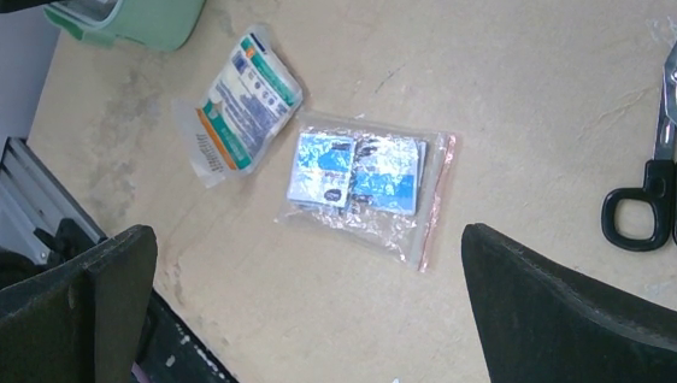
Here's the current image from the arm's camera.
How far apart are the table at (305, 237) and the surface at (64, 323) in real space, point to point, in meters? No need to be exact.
0.31 meters
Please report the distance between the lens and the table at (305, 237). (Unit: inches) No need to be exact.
16 inches
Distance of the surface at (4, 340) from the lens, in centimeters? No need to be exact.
7 centimeters
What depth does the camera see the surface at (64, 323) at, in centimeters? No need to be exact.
9 centimeters
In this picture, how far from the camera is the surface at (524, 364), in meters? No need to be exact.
0.11 meters
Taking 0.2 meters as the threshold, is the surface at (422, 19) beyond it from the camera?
yes
